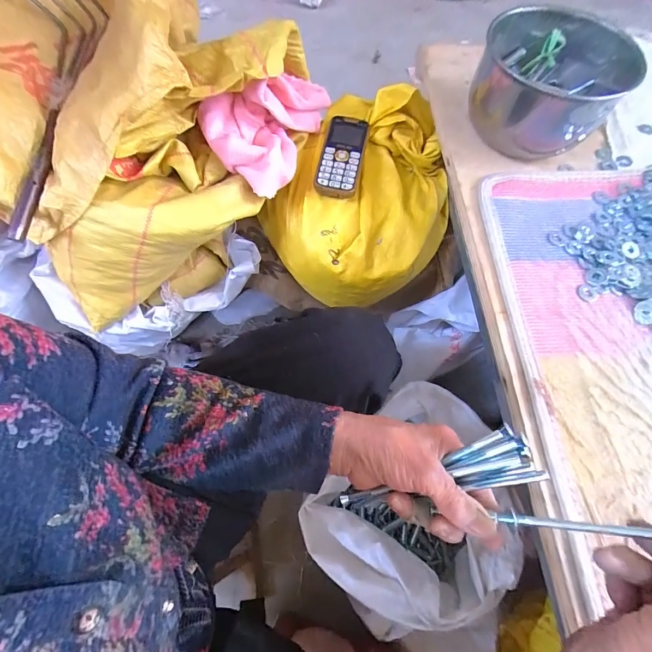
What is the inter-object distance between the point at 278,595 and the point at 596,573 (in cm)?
58.8

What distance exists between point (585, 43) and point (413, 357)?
469 millimetres

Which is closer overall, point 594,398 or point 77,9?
point 594,398

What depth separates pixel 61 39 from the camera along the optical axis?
0.419m

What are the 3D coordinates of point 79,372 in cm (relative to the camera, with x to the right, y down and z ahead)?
(-18.5, 3.5, 25.5)

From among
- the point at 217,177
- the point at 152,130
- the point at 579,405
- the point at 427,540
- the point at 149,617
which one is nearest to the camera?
the point at 149,617

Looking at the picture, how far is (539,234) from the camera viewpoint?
384 millimetres

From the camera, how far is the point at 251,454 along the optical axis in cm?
28.9

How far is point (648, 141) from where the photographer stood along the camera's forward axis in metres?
0.471

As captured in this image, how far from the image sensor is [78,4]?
39.8cm

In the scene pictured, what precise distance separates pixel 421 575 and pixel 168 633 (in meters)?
0.284

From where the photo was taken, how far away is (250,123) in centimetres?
45.7

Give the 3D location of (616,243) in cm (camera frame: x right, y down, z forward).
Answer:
(32.3, -9.2, 37.9)

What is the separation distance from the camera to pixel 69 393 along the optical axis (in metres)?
0.245

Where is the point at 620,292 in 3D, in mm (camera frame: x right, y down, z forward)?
(308, -35, 357)

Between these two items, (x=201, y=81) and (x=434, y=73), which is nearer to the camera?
(x=201, y=81)

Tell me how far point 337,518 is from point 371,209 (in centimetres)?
40.9

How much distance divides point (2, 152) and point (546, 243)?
0.612 m

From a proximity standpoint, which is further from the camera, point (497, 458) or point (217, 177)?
point (217, 177)

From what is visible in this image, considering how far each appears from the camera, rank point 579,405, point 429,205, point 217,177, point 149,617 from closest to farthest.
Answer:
point 149,617 < point 579,405 < point 217,177 < point 429,205

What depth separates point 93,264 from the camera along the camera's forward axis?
0.437 meters

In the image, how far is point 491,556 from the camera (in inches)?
15.68

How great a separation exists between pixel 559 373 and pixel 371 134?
42.1 centimetres
